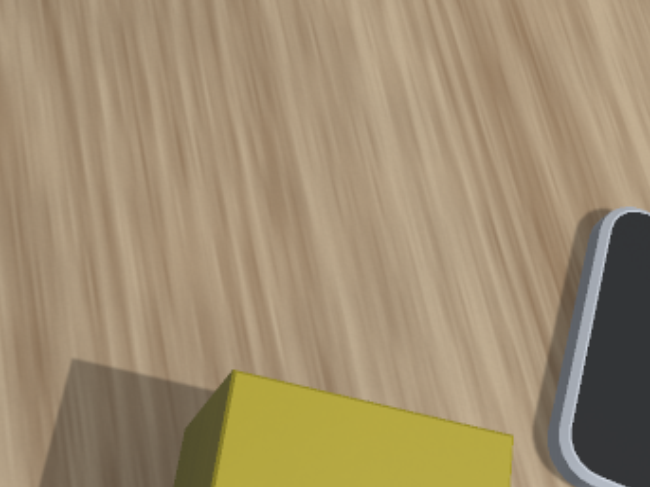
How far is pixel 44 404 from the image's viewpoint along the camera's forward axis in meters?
0.195

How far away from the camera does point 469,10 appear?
263 millimetres

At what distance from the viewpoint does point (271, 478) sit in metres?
0.154

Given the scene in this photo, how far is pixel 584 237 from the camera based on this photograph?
24.7 cm

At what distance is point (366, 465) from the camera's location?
159mm
